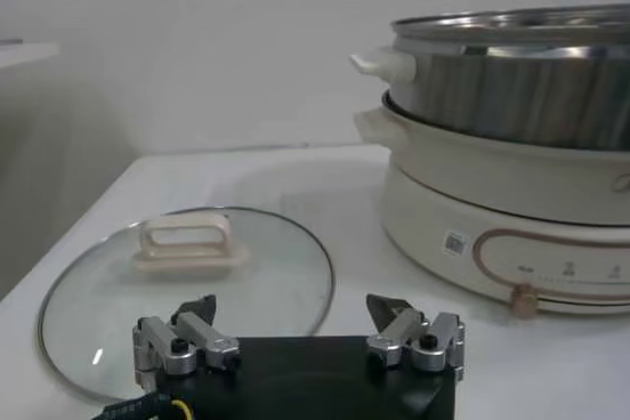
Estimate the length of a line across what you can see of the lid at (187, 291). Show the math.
Actual size ≈ 28.5 cm
Endpoints: (39, 345), (320, 244)
Apparent size = sqrt((320 - 39)^2 + (345 - 244)^2) = 299 px
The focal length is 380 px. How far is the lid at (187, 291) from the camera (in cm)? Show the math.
Depth = focal length * actual size / apparent size = 380 * 28.5 / 299 = 36.2 cm
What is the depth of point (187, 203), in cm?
53.6
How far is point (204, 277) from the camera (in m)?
0.384
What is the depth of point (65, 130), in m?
0.710
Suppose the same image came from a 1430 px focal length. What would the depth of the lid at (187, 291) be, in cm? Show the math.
Depth = focal length * actual size / apparent size = 1430 * 28.5 / 299 = 136.3 cm
